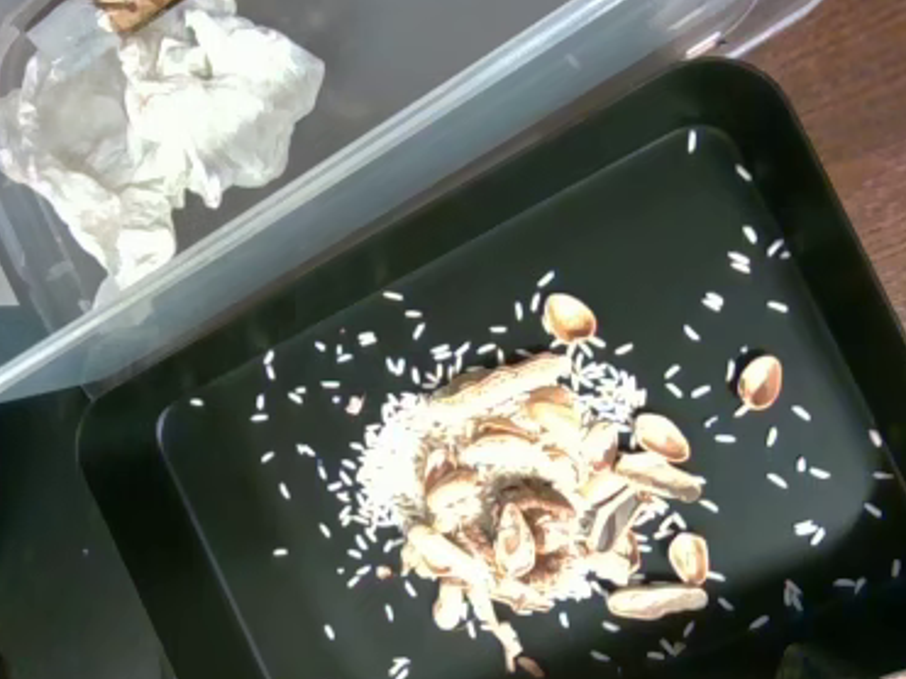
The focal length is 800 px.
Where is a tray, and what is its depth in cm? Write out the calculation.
Location: (677, 181)
Endpoints: (182, 678), (894, 322)
Size in the image = √((894 − 182)² + (678 − 322)²) = 796 px
Actual size ≈ 27.8 cm
Depth = focal length × actual size / size in the image = 800 × 27.8 / 796 = 27.9 cm
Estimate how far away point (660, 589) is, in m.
0.282
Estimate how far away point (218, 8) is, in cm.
28.4
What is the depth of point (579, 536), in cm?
28.4
